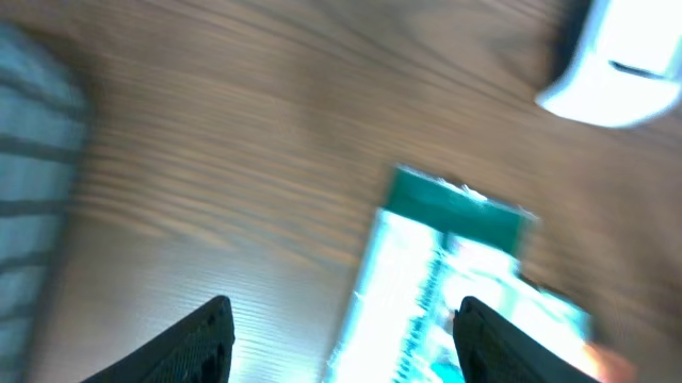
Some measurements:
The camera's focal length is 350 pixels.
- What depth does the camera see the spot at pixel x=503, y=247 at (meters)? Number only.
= 0.327
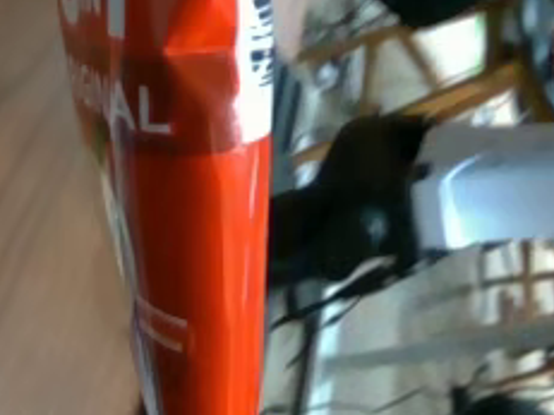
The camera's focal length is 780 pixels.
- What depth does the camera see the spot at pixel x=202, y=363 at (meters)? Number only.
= 0.066
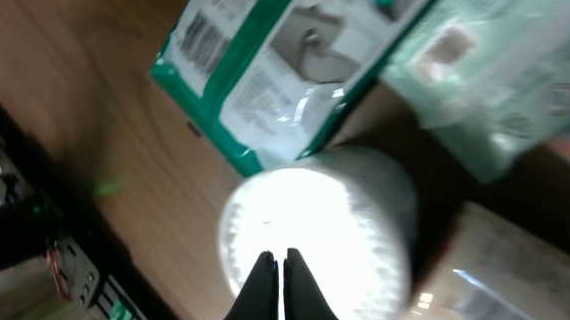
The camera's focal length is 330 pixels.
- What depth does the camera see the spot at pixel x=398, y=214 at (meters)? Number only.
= 0.131
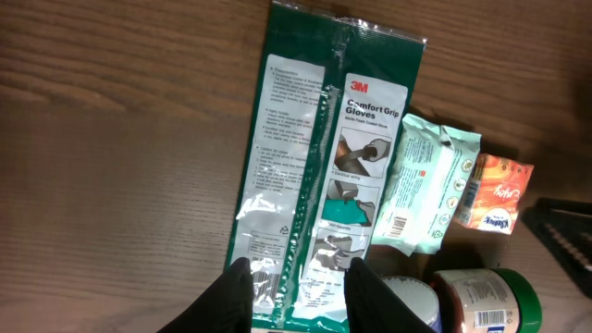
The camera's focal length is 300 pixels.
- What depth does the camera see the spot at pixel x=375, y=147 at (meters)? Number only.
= 0.274
